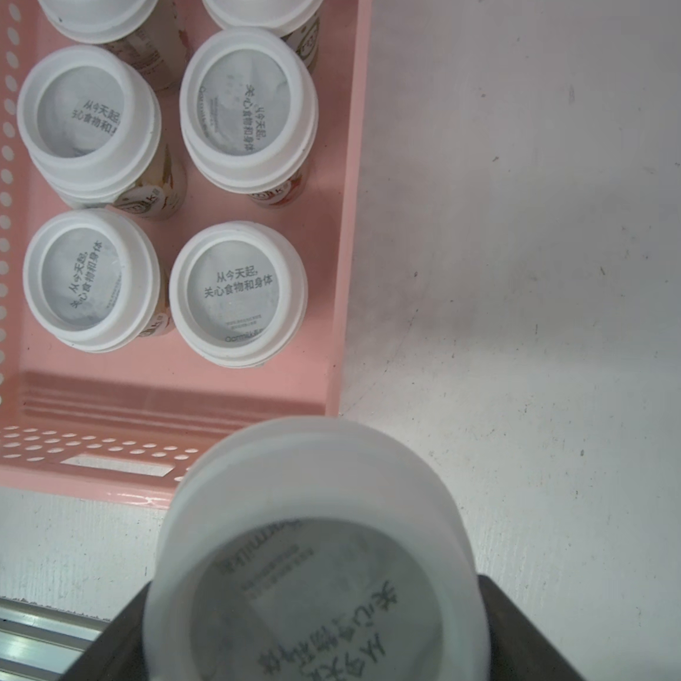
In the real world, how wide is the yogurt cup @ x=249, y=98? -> I'd put it at 7.1 cm.
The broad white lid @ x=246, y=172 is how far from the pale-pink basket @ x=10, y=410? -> roughly 24.3 cm
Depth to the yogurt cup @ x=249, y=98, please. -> The depth is 20.7 cm.
